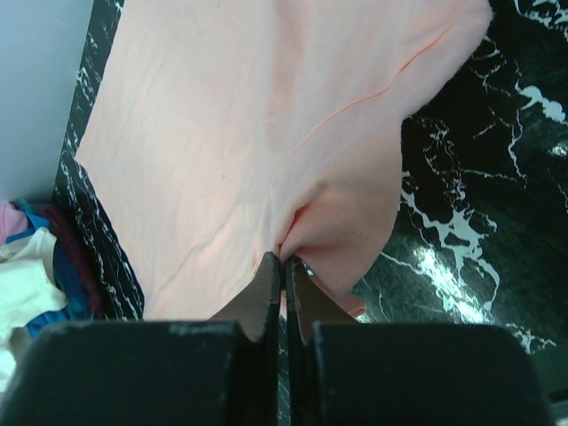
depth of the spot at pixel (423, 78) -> About 23.7 cm.
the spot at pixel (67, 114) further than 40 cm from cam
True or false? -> True.
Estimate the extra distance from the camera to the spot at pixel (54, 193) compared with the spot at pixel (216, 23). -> About 47.5 cm.
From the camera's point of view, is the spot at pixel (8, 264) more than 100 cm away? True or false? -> False.
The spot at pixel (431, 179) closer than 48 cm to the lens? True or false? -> True.
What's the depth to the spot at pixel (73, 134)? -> About 70.2 cm.
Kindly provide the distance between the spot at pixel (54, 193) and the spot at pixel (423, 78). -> About 90.0 cm.
